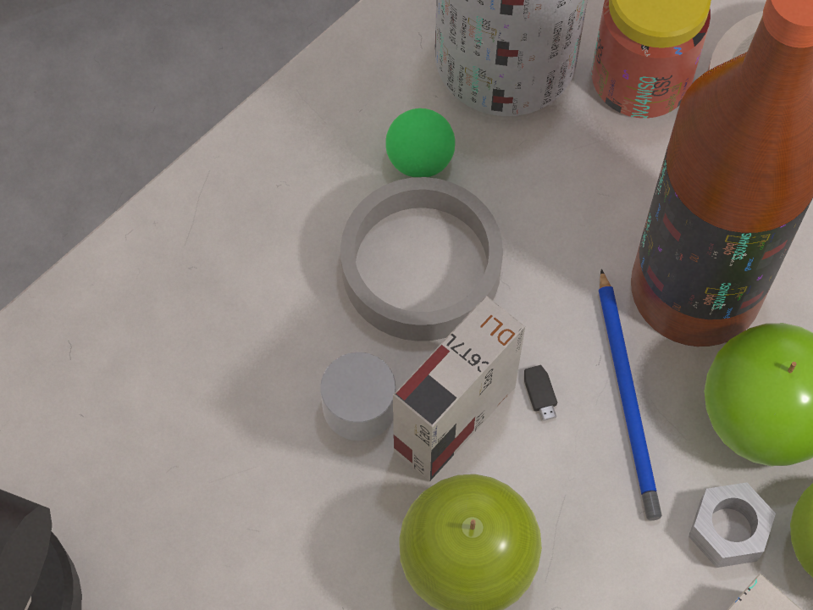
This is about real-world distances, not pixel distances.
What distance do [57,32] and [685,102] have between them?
1.465m

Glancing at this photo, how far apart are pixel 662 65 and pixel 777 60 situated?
236 mm

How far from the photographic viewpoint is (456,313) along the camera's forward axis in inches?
38.98

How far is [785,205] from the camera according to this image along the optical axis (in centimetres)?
84.8

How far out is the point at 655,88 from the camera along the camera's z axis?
1.027 m

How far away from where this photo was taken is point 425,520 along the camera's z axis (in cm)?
90.5

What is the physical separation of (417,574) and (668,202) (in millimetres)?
227

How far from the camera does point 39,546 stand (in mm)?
853

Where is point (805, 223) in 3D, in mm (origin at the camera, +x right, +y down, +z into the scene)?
(232, -47, 1039)

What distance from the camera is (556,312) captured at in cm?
101.7

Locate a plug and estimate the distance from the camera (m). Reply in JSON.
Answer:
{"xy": [540, 391], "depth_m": 0.992}

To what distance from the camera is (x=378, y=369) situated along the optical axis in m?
0.970

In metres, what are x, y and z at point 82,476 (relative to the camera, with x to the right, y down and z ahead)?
(-0.177, 0.094, 0.978)

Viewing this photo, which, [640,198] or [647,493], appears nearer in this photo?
[647,493]

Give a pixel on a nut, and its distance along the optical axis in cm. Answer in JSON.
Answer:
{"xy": [742, 504], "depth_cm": 95.9}

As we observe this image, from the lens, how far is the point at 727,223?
0.865 m

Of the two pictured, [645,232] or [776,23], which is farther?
[645,232]

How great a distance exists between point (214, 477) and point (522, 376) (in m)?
0.180

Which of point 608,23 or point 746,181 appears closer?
point 746,181
